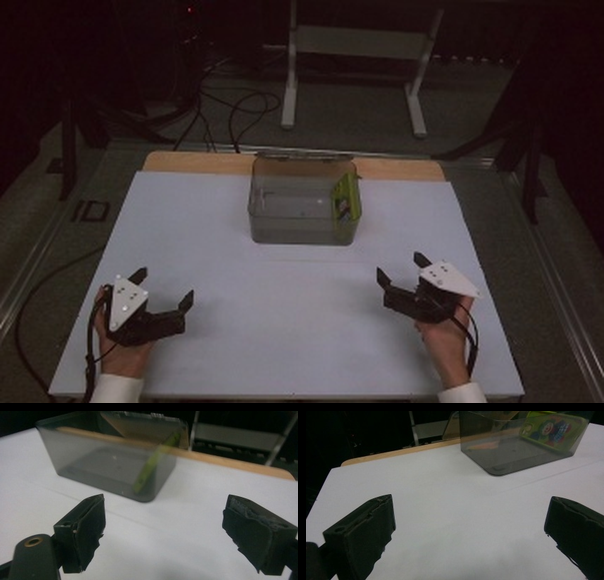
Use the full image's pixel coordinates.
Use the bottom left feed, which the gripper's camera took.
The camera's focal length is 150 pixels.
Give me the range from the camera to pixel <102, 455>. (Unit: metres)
0.234 m
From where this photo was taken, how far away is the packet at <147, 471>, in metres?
0.222 m
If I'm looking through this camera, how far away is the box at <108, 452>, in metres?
0.226 m
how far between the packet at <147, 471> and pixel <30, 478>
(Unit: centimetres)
25.3 cm
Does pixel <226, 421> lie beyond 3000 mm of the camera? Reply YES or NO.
NO
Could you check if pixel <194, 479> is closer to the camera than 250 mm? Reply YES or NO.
NO
